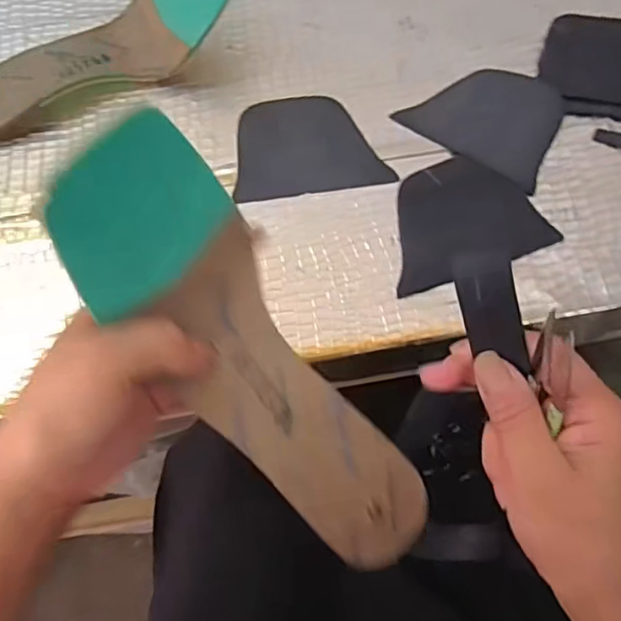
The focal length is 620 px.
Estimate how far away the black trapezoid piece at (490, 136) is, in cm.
46.2
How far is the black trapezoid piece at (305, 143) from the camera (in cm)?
46.5
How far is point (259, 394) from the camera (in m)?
0.261
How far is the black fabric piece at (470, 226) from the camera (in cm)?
43.5
